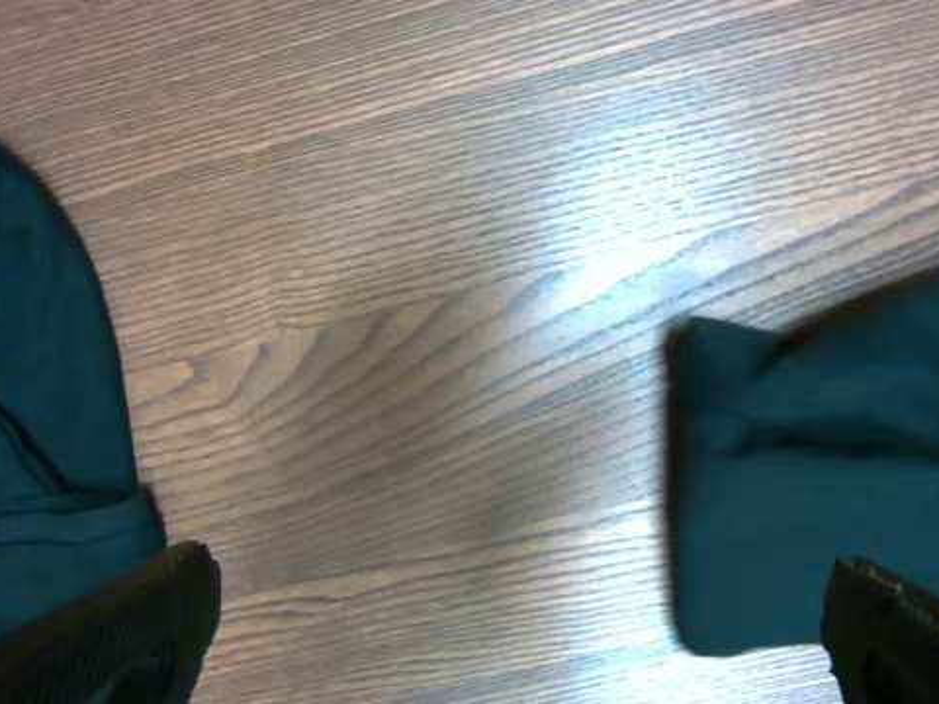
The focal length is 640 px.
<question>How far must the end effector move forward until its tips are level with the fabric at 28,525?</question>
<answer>Roughly 15.8 cm</answer>
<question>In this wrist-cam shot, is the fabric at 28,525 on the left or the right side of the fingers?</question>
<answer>Left</answer>
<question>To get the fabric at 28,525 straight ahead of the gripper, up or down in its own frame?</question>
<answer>Down</answer>
